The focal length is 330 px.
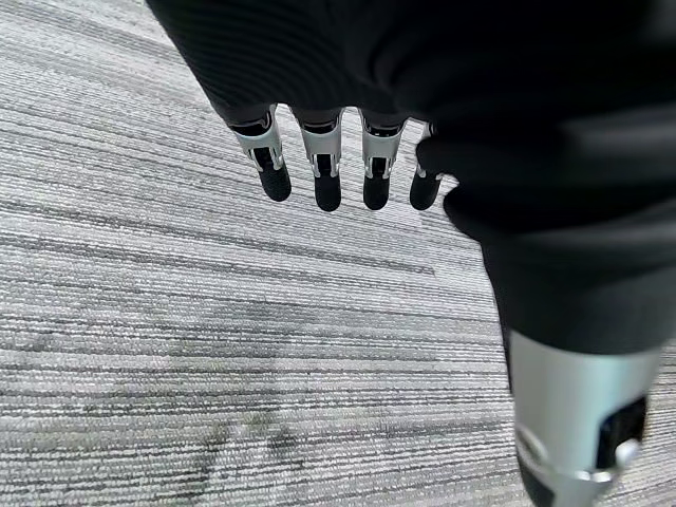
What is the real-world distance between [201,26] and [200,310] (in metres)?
0.26

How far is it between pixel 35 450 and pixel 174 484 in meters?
0.09

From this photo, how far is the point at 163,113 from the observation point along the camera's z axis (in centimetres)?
40.5

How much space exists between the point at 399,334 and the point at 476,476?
155 mm

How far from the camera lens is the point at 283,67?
0.258 ft

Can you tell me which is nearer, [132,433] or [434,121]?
[434,121]

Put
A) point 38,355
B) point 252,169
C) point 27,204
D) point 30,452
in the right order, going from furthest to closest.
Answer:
1. point 252,169
2. point 27,204
3. point 38,355
4. point 30,452

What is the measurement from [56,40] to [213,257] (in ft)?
1.16

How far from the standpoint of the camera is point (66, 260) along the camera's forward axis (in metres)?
0.27

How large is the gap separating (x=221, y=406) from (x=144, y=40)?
0.52 meters

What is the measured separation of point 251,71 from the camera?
0.268 feet

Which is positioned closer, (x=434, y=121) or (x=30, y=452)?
(x=434, y=121)

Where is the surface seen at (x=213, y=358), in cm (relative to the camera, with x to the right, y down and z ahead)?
(-11.1, 7.3, 27.9)

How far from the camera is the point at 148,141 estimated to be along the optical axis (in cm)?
37.3

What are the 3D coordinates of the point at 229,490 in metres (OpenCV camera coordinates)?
(-0.083, 0.156, 0.238)

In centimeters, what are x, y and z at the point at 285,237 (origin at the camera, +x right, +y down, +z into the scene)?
(-6.9, -4.1, 38.1)

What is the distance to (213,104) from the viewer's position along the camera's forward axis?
104 mm

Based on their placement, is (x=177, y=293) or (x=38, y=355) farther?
(x=177, y=293)

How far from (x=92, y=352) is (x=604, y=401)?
0.30 meters

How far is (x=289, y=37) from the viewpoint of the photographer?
71 mm

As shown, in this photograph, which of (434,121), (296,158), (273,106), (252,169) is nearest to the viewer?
(434,121)

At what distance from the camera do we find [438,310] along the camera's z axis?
0.42 m

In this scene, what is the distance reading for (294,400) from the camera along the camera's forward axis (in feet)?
0.95
